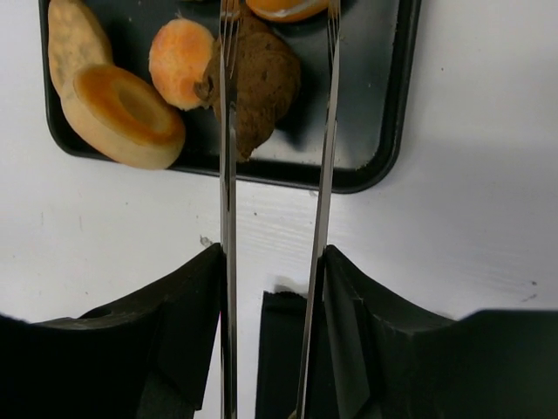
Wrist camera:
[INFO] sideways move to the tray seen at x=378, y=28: 70 mm right
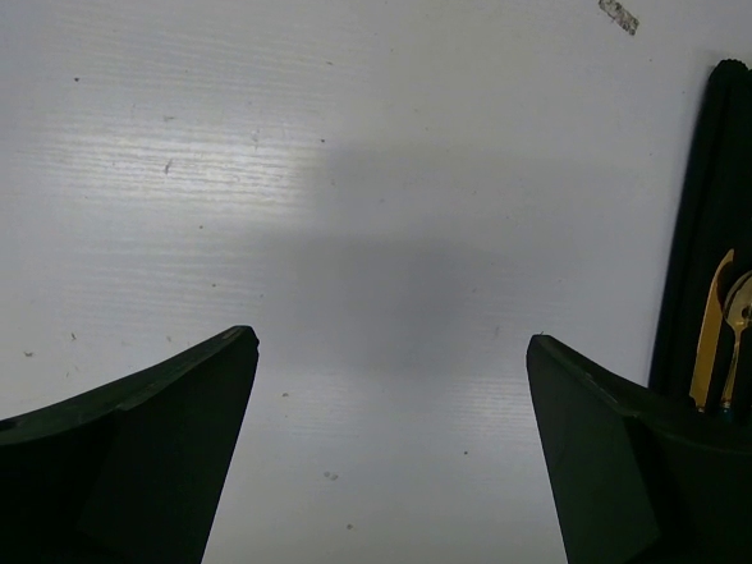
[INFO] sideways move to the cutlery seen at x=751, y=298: 231 mm right
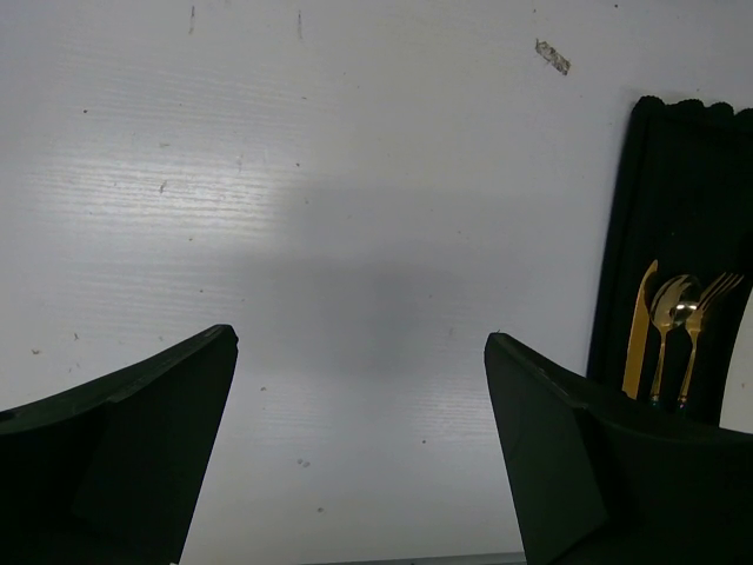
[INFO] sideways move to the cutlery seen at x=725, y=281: 274 mm right
